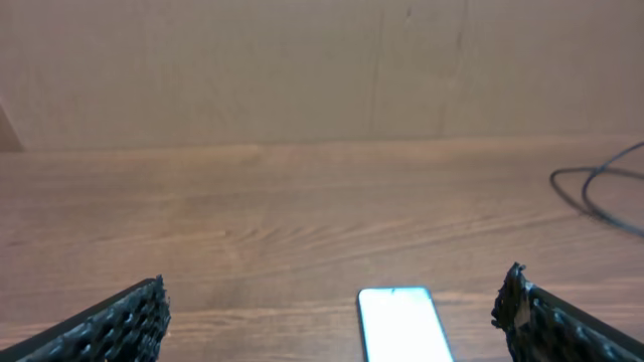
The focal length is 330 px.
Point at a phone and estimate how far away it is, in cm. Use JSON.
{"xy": [404, 336], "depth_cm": 30.8}
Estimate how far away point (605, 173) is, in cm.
55.6
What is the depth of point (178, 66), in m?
0.559
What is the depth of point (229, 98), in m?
0.596
